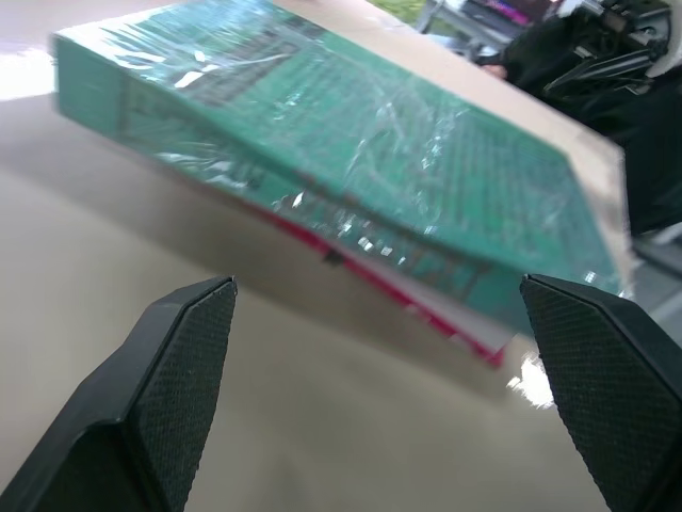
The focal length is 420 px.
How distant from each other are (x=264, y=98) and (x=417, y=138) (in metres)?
0.081

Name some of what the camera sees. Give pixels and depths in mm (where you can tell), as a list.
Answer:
- beige table (268, 428)
- magenta-pink book (421, 314): 208 mm

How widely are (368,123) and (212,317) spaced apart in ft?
0.488

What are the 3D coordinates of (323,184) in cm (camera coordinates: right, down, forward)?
(-0.7, -2.8, 15.9)

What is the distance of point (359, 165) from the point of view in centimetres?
17.5

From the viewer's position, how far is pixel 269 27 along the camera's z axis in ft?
0.792

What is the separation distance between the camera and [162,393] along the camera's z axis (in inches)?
2.45

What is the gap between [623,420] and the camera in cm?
6.6

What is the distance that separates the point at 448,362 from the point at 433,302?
2.8cm

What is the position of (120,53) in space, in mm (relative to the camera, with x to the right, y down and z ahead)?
(-84, -78, 159)

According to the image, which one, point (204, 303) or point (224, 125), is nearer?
point (204, 303)

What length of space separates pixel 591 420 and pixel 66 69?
0.199m

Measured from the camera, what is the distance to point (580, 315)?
80 millimetres

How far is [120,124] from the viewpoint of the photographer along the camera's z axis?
6.51 inches

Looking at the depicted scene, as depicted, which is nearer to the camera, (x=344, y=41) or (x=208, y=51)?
(x=208, y=51)

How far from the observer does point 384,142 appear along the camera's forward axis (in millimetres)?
198

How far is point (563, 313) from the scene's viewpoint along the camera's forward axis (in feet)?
0.281

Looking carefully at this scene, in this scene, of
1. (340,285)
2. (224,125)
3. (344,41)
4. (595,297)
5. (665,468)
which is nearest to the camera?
(665,468)
